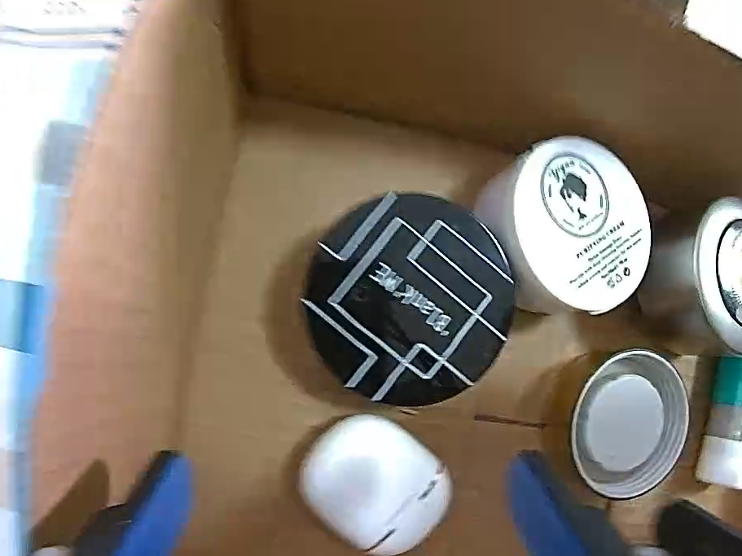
Were the white cream jar at (581, 224) swapped with the black jar at (407, 299), would the white cream jar at (581, 224) move toward the left side of the frame?

Yes.

In the camera's view, should the gripper head right or left to get from the white cream jar at (581, 224) to the black jar at (407, 299)?

Left.

